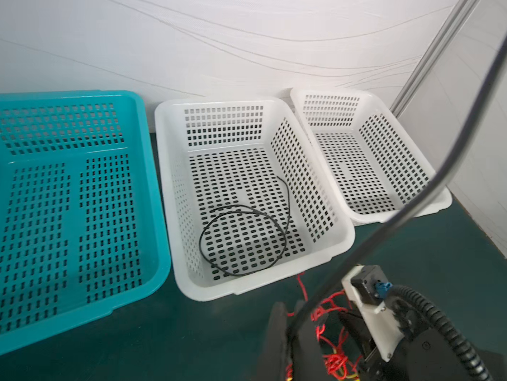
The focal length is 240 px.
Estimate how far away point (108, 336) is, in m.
0.32
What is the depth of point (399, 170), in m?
0.58
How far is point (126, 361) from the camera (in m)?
0.31
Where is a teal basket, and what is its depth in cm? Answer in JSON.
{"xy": [58, 249], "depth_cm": 36.0}
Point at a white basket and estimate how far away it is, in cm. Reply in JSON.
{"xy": [227, 145], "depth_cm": 54.9}
